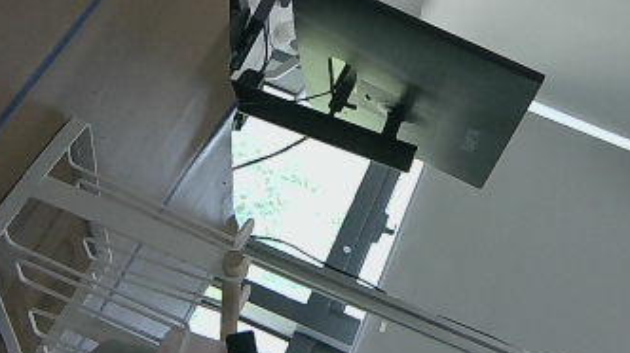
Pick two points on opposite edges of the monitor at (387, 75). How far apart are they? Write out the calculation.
Physical size: about 31.0 cm
Opposite edges: (297, 34), (513, 132)
Size in the image = sqrt((513 - 297)^2 + (132 - 34)^2) = 237 px
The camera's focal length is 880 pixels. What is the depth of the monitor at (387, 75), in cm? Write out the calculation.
Depth = focal length * physical size / size in the image = 880 * 31.0 / 237 = 115.1 cm
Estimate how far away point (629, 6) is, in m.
2.409
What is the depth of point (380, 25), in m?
1.043
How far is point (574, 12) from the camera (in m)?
2.504
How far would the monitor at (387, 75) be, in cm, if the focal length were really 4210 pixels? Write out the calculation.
Depth = focal length * physical size / size in the image = 4210 * 31.0 / 237 = 550.7 cm
